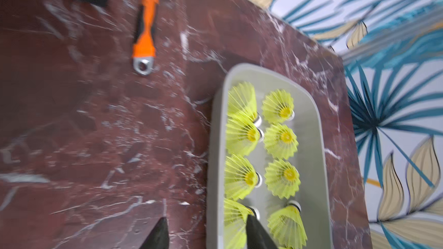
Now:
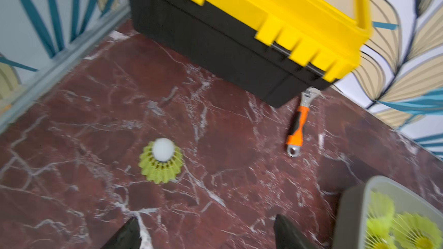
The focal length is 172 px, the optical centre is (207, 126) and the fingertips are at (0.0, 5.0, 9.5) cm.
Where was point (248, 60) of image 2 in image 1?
out of view
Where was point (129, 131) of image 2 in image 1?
out of view
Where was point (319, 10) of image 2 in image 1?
out of view
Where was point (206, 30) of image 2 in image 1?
out of view
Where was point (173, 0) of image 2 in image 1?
out of view
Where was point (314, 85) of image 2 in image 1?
out of view
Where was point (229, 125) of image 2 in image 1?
[12, 55]
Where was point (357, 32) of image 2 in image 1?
out of view
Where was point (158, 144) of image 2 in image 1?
out of view
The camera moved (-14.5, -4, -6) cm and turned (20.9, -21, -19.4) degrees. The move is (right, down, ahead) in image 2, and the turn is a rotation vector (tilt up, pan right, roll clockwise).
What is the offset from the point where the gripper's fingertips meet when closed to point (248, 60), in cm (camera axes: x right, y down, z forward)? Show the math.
In image 1: out of view, so can't triangulate
Estimated depth ≈ 28.2 cm
Right of the camera ≈ 6.8 cm
Down from the camera ≈ -10.1 cm
Offset = (right, down, depth) - fingertips = (6.8, -10.1, 28.2) - (0.0, 5.0, 9.5) = (6.8, -15.1, 18.7) cm
Between the fingers? no
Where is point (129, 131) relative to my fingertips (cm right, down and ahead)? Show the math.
In image 1: out of view, so can't triangulate
Estimated depth ≈ 26.7 cm
Right of the camera = (x - centre x) × depth / focal length = (129 - 207) × 26.7 / 172 = -12.1 cm
Down from the camera = (y - centre y) × depth / focal length = (131 - 126) × 26.7 / 172 = 0.8 cm
Offset = (right, down, depth) - fingertips = (-12.1, 0.8, 26.7) - (0.0, 5.0, 9.5) = (-12.1, -4.2, 17.2) cm
Between the fingers? no
